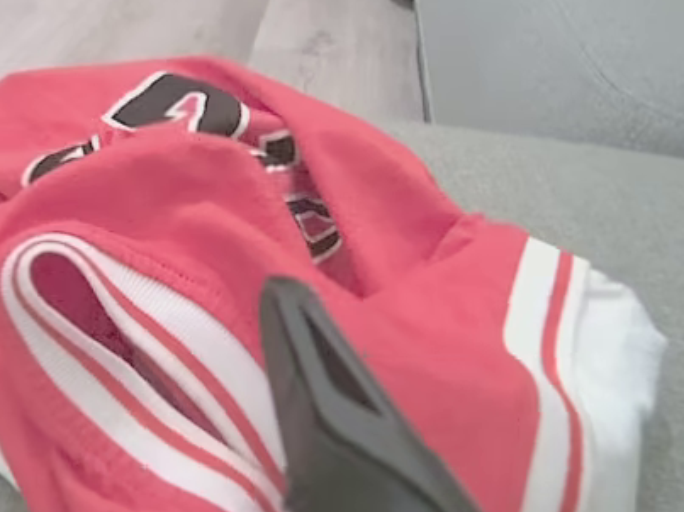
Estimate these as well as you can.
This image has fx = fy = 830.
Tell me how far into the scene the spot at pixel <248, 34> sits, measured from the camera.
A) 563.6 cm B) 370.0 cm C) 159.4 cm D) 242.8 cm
C) 159.4 cm

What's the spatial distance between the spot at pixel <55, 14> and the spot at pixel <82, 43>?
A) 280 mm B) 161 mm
B) 161 mm

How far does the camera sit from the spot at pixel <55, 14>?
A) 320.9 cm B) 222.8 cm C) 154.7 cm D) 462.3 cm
C) 154.7 cm

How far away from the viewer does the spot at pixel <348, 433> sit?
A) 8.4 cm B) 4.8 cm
A) 8.4 cm

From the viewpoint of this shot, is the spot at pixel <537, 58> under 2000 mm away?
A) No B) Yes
B) Yes

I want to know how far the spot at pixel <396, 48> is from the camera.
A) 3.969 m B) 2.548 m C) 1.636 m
C) 1.636 m

